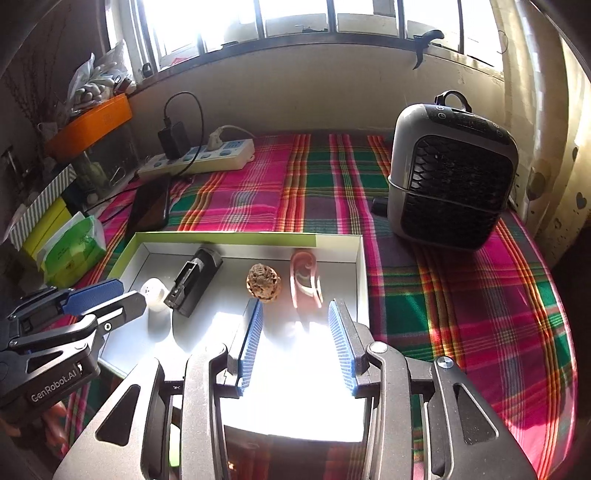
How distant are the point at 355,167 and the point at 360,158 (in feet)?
0.11

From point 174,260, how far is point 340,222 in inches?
7.29

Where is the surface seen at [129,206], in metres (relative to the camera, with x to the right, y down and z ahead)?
(-0.300, -0.074, 0.331)

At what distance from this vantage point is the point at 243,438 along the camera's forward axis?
10.0 centimetres

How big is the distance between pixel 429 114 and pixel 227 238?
0.642 feet

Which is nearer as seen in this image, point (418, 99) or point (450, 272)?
point (450, 272)

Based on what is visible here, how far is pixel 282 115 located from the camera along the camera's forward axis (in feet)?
1.39

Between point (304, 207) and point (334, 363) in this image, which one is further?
point (304, 207)

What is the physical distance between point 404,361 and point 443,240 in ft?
0.52

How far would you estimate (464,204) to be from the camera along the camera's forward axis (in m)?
0.15

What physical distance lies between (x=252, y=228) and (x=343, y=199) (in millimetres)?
114

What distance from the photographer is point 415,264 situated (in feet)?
0.62

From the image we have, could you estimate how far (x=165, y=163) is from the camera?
37.3 cm

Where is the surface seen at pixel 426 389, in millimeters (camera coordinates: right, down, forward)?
(49, 52, 61)

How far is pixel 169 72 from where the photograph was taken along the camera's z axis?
1.140 feet

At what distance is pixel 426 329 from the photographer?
14.9 centimetres

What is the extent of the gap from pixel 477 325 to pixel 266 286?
18.4 cm

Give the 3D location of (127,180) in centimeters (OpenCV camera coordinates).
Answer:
(-40.3, -16.3, 42.8)

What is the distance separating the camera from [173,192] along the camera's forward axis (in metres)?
0.33

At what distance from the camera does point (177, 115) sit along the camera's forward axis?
0.42 metres

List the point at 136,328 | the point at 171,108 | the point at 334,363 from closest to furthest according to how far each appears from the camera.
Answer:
the point at 334,363
the point at 136,328
the point at 171,108

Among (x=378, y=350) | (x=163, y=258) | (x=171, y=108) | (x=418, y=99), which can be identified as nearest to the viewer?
(x=378, y=350)
